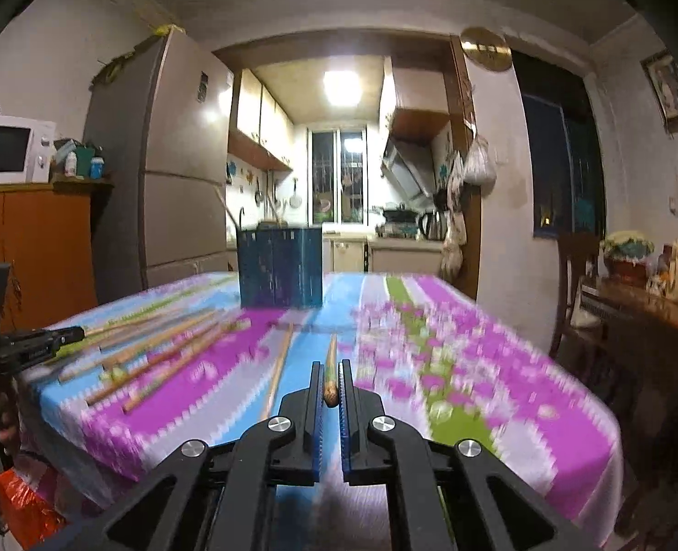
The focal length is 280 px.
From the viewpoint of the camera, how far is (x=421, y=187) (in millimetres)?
2173

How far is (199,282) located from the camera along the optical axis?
2.433 feet

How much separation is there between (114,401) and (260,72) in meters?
2.694

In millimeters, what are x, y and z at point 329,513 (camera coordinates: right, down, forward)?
(-4, 113, 99)

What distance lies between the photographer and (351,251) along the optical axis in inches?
123.50

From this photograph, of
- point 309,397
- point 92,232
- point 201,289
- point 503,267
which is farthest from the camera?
point 503,267

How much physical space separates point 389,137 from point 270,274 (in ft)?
6.907

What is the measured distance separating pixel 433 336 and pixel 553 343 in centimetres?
162.3

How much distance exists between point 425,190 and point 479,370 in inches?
85.09

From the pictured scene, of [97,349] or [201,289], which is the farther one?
[201,289]

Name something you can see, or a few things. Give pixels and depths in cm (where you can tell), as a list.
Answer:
- microwave [5,148]
- blue slotted utensil holder [280,267]: 45.4 cm
- orange cabinet [24,240]
- dark side table [641,322]
- fridge [165,166]: 87.3 cm

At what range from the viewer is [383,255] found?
168.6 cm

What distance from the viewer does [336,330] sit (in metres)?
0.361

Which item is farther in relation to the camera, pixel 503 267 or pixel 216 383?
pixel 503 267

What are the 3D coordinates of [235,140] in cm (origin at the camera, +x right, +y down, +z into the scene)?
(-86.5, -116.7, 209.4)

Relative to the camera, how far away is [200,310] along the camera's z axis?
453mm

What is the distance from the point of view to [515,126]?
1.224 meters

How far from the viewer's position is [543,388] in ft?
0.614
